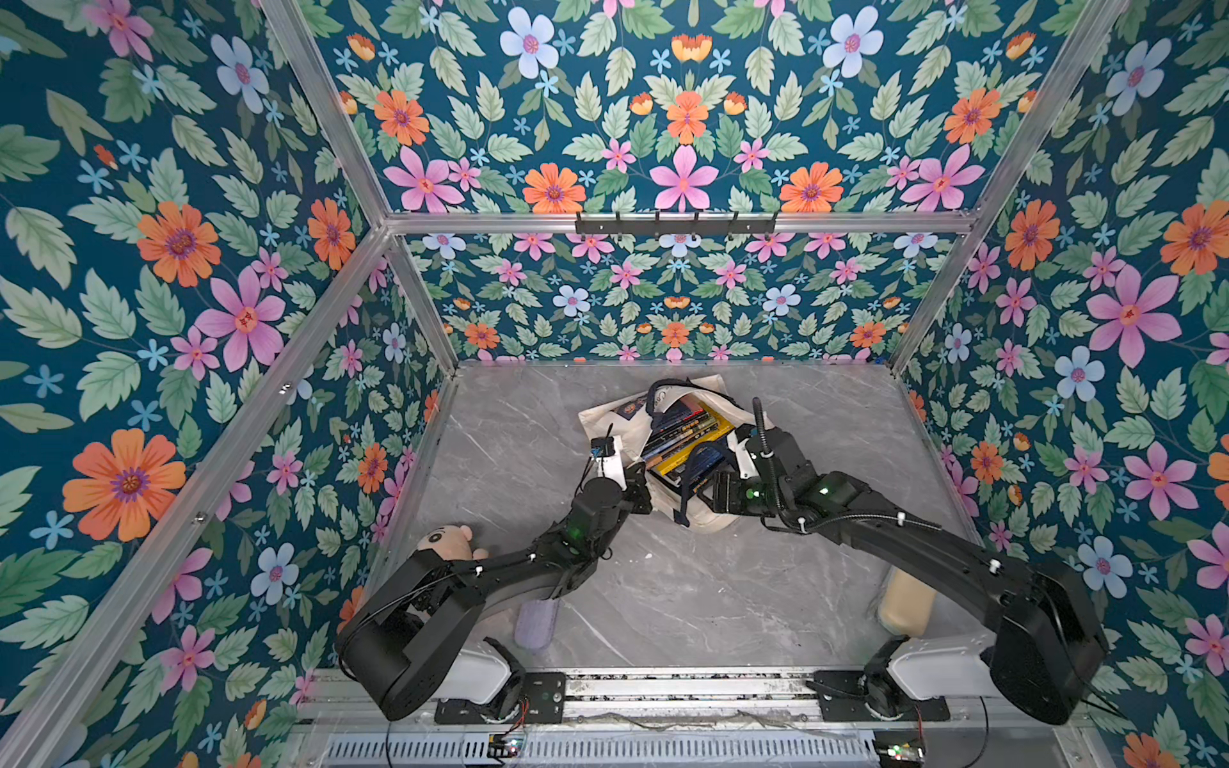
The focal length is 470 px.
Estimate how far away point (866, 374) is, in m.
1.214
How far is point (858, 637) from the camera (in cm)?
81.3
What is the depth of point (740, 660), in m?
0.795
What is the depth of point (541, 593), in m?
0.602
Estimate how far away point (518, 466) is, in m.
1.030
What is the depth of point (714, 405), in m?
0.856
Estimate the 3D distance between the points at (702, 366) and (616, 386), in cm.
23.6
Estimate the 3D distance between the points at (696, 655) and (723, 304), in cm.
75.2
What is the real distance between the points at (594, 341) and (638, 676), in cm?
76.3
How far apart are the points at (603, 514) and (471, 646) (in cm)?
23.0
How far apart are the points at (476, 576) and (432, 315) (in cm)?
81.3
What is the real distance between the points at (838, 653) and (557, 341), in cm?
91.4
